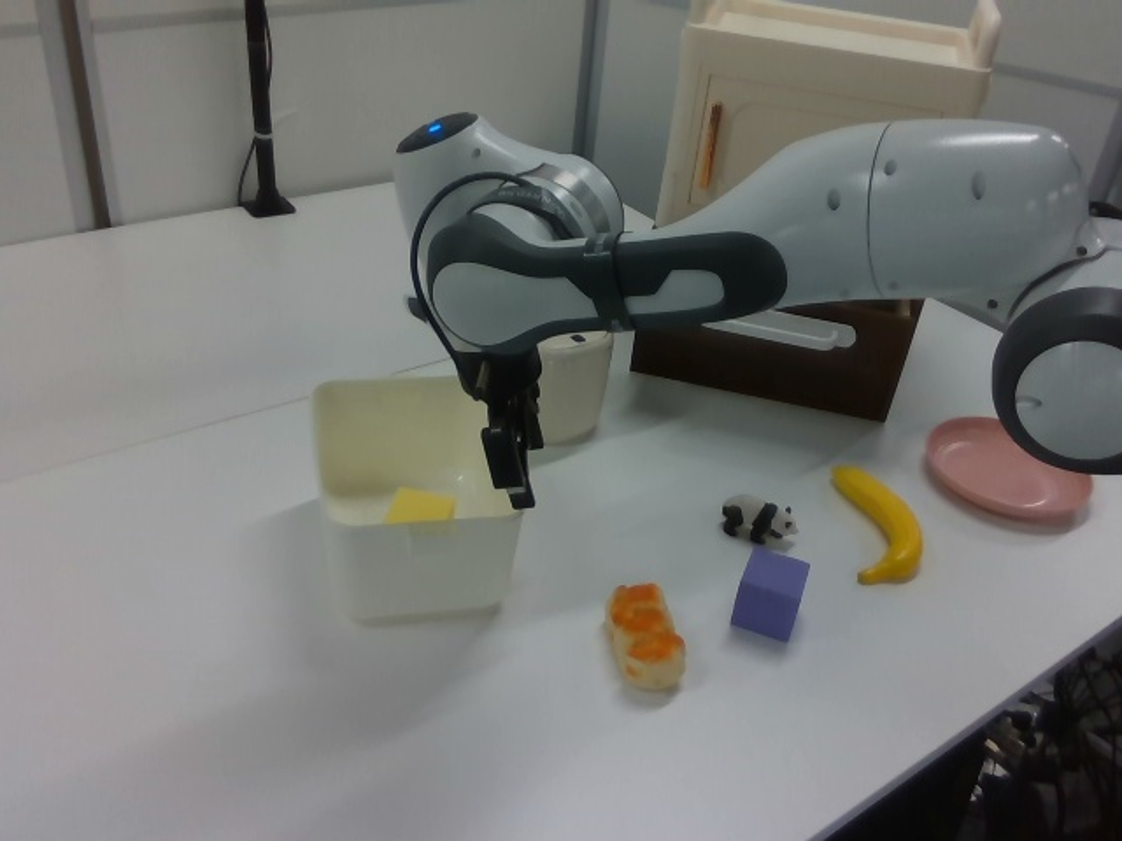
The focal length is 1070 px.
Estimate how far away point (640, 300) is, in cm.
69.0
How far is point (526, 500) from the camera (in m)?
0.966
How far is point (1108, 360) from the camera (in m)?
0.549
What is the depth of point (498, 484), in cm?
93.1
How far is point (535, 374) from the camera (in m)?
0.929
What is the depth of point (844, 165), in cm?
64.6
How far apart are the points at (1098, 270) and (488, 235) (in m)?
0.373
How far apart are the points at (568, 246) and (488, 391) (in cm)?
24.3
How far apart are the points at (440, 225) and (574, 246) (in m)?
0.160
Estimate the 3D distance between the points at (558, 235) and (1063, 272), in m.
0.323
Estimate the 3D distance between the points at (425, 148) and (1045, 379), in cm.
46.0
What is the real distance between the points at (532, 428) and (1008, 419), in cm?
52.3
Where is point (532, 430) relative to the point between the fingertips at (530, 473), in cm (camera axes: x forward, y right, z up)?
2.3, 0.1, 4.2
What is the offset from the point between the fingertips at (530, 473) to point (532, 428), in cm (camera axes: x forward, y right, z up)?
2.1, 0.1, 4.3
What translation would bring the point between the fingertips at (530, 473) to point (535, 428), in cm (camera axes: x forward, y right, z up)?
2.1, 0.5, 4.3
